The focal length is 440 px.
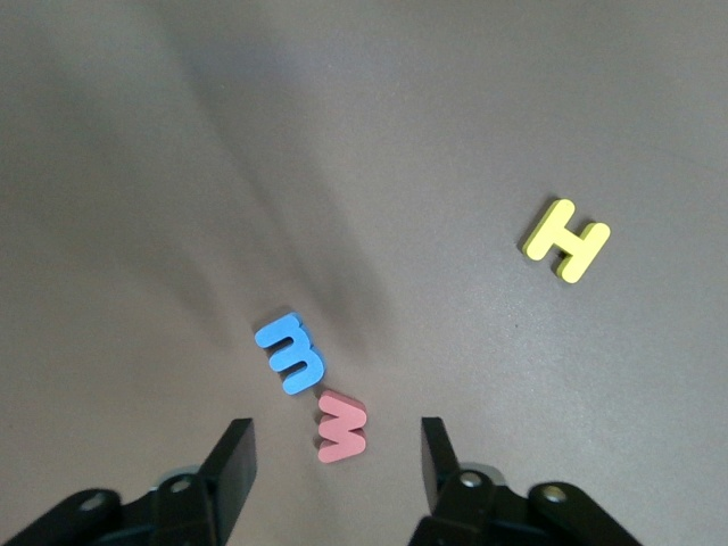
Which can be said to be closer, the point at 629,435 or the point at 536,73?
the point at 536,73

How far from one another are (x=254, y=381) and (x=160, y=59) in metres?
0.164

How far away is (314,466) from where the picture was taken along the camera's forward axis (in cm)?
23.2

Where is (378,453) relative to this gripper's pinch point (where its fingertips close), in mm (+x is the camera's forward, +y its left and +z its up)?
(66, -17, -34)

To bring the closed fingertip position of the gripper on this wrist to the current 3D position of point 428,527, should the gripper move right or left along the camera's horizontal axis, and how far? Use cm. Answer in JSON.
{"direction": "right", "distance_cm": 2.3}

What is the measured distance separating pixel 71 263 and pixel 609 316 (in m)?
0.273

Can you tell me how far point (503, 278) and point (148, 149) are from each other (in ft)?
0.609

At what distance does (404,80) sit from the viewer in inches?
8.17

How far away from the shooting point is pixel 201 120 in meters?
0.212

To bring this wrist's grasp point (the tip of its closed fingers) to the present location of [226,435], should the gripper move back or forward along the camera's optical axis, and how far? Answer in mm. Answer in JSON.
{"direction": "back", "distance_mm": 23}

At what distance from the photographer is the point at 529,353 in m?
0.222

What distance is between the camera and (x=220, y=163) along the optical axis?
0.214 m

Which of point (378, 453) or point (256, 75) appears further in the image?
point (378, 453)

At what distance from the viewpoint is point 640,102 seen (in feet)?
0.676

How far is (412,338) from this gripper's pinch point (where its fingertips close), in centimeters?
7.3

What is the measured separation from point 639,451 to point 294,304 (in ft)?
0.638

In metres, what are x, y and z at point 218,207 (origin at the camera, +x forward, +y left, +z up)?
(0.217, 0.073, 0.033)

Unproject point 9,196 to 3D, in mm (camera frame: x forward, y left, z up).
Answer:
(219, 179, 39)

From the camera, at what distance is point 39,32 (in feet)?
0.686

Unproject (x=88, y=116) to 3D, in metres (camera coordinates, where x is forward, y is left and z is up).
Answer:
(0.213, 0.136, 0.077)

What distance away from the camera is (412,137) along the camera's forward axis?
211 mm

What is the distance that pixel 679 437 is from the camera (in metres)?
0.225

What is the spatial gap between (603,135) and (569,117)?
0.019 m

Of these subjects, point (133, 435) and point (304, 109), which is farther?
point (133, 435)

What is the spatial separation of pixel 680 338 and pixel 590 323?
0.046 m
